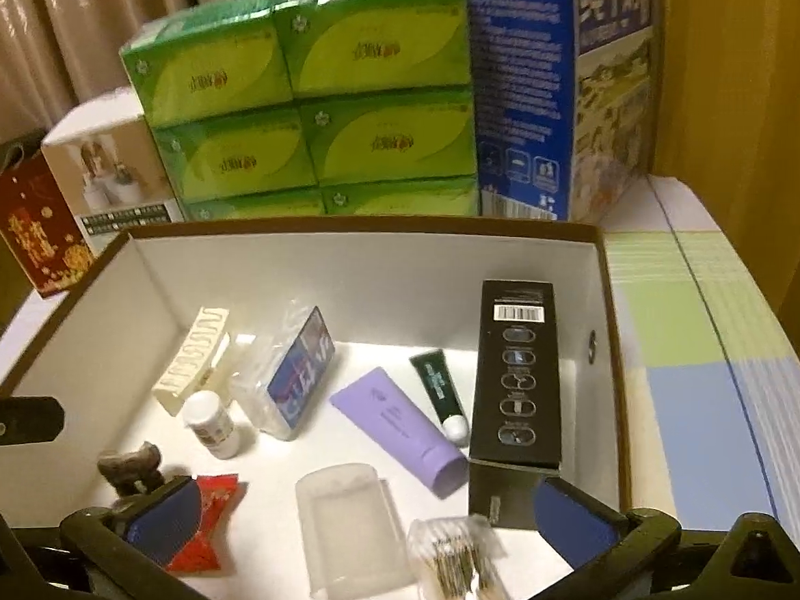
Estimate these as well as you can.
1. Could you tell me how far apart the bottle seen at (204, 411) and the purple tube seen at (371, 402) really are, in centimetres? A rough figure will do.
11
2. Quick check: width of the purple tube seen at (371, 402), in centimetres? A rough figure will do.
3
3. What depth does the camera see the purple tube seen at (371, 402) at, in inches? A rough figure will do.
13
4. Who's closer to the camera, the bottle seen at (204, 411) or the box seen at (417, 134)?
bottle
